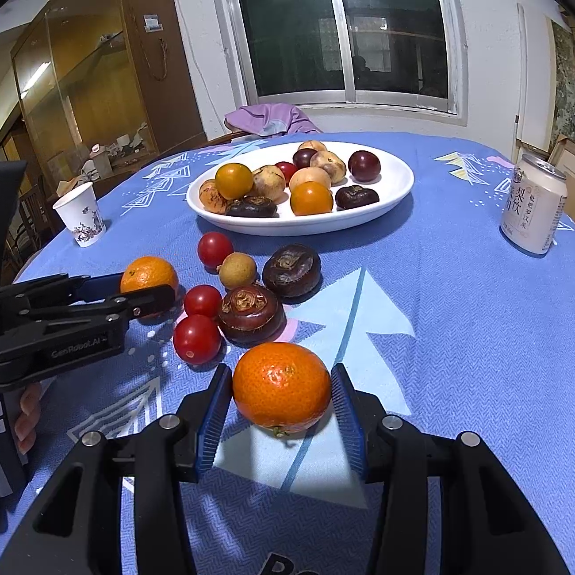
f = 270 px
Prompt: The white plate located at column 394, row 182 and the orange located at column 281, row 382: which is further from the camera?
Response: the white plate

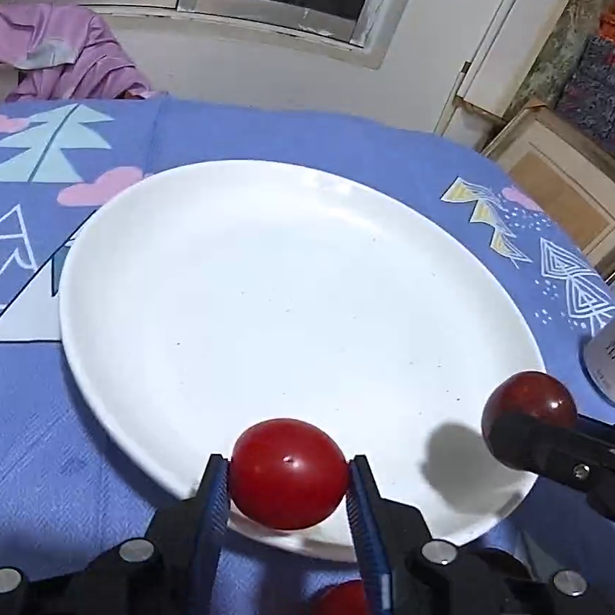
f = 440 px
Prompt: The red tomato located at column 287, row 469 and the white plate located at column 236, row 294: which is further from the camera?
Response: the white plate

